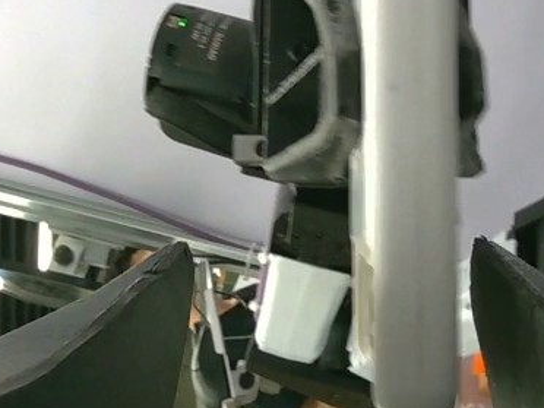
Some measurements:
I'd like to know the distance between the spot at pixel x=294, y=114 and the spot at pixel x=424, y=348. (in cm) Around 9.9 centimeters, point to point.
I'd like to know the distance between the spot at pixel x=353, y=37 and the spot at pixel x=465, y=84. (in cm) Around 2.6 centimeters, point to point.
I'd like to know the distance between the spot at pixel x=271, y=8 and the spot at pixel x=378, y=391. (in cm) Around 13.0 centimeters, point to point.
